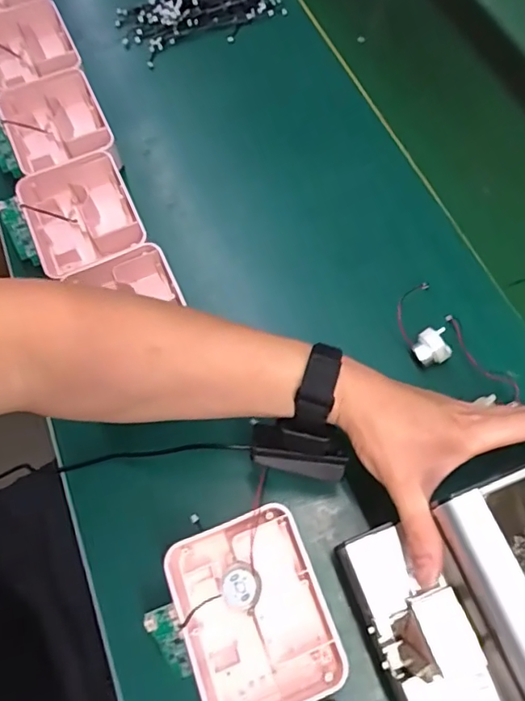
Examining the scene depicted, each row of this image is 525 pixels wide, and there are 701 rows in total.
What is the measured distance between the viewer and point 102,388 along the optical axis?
1.145 ft

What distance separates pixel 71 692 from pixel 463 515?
0.391 meters

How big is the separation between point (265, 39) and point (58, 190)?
324 mm

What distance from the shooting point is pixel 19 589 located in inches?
20.38

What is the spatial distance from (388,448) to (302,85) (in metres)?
0.459

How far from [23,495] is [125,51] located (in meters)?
0.536

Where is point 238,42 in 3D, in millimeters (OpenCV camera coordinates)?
(-30, -387, 652)

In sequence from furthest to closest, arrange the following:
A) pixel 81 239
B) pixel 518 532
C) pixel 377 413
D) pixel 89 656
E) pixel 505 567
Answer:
pixel 81 239
pixel 89 656
pixel 518 532
pixel 377 413
pixel 505 567

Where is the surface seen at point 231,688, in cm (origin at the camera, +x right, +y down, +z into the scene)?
(-2.2, 24.3, 40.2)

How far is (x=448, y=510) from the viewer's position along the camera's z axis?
1.019ft

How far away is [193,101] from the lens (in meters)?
0.620

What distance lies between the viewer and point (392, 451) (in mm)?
335

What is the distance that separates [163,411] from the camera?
37.6cm

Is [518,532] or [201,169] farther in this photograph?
[201,169]

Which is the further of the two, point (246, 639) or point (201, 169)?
point (201, 169)

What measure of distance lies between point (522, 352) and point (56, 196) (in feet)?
1.829

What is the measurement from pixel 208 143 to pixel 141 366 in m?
0.341

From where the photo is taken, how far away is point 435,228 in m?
0.559

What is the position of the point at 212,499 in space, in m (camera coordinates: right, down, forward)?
(-0.044, 0.132, 0.491)

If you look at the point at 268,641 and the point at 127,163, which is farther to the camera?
the point at 127,163

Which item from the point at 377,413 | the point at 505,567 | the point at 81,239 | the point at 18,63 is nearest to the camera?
the point at 505,567

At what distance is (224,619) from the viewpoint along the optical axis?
0.419 metres

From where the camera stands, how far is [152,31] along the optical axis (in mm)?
656
